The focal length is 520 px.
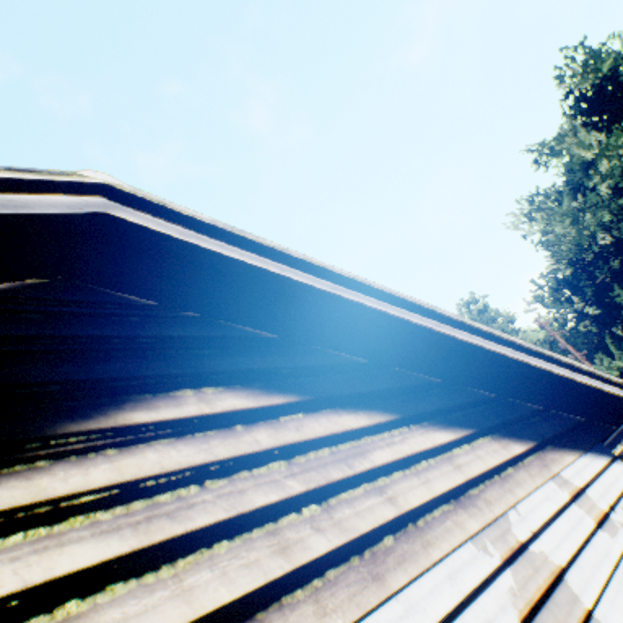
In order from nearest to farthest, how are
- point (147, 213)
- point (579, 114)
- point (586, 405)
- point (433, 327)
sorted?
point (147, 213), point (433, 327), point (586, 405), point (579, 114)

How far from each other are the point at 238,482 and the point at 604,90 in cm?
7366

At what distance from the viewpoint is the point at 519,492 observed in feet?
12.4

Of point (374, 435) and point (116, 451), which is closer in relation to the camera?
point (116, 451)

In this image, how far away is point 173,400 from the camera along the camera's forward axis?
8.78ft

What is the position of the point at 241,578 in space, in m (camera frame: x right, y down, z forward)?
(-0.25, 1.02, 2.14)

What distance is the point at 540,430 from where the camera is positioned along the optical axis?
492cm

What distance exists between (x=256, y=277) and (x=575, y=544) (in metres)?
2.91

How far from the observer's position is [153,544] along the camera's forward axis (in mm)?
2066

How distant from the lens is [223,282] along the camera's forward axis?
3270mm

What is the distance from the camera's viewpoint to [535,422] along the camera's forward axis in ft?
16.5

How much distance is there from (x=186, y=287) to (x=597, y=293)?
58.9 metres

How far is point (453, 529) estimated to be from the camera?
9.97 feet

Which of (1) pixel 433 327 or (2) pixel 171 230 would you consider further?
(1) pixel 433 327

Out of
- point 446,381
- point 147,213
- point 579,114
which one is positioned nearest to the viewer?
point 147,213

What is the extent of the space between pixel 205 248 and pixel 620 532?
3974mm

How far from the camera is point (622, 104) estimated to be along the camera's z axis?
5789cm

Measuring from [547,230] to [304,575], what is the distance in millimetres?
68300

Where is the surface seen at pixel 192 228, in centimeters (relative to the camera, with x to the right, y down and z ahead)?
(-65, -47, 298)

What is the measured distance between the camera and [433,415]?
3.98 meters

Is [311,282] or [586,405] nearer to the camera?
[311,282]

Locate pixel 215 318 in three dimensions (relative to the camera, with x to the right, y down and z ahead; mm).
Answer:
(-594, 31, 3426)

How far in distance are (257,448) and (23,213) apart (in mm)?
1494
